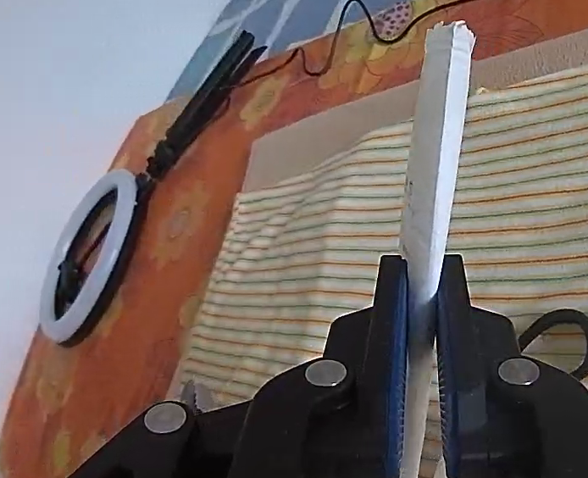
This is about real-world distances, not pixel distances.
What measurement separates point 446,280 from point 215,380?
0.884 ft

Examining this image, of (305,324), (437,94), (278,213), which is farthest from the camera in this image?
(278,213)

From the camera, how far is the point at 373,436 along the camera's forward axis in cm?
7.4

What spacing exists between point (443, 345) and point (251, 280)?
0.284m

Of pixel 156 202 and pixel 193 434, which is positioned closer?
pixel 193 434

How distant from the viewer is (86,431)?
0.483m

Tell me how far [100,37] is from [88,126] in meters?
0.156

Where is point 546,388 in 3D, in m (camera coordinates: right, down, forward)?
(0.037, 0.025, 0.072)

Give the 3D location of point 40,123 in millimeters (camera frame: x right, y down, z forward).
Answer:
(-418, -160, 759)

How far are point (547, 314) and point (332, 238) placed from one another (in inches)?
5.69

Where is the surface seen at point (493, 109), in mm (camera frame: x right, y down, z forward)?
(109, -70, 265)

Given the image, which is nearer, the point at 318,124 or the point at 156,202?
the point at 318,124

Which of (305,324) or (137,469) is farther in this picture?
(305,324)

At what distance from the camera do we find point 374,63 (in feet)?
1.363

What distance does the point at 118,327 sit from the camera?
0.526 metres

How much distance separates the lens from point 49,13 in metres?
0.750

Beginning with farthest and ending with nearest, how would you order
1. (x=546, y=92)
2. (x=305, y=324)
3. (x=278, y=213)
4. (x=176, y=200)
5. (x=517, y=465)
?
(x=176, y=200) → (x=278, y=213) → (x=305, y=324) → (x=546, y=92) → (x=517, y=465)

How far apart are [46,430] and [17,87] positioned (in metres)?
0.502

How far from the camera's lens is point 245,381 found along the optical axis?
12.60 inches

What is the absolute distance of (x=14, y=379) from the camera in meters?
0.732

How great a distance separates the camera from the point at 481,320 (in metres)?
0.096

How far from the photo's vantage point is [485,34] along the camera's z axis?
33.7 cm

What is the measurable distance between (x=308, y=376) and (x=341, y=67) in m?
0.415
